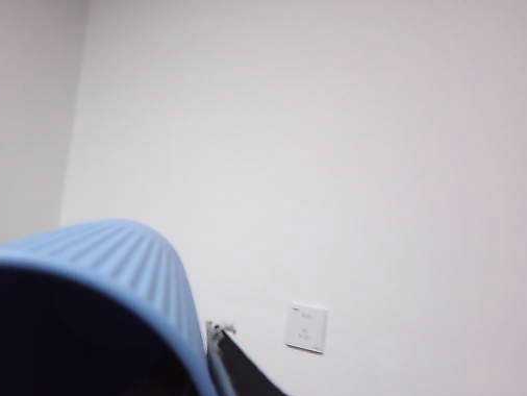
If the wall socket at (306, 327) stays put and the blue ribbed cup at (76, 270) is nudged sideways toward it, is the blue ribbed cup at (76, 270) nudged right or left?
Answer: right
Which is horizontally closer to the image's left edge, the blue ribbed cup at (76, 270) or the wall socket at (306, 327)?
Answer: the blue ribbed cup
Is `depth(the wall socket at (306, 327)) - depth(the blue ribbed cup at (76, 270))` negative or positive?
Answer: positive
